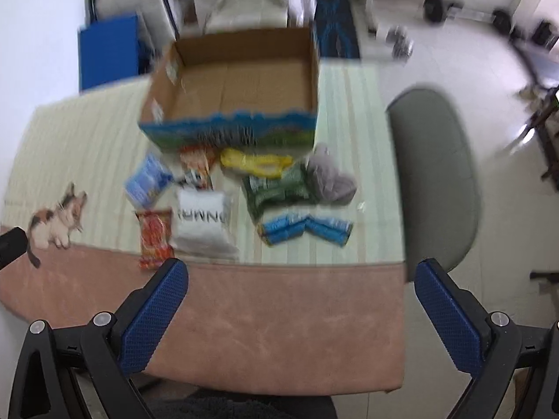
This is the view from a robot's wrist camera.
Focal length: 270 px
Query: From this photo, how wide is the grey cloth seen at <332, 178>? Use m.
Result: 0.073 m
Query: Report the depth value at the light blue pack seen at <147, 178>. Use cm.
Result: 52.1 cm
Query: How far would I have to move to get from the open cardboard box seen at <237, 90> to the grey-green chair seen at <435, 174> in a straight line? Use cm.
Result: 50.1 cm
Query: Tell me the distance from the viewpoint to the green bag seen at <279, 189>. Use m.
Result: 0.518 m
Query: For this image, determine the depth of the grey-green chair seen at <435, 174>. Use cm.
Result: 54.4 cm
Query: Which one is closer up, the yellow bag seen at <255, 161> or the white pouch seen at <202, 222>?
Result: the white pouch
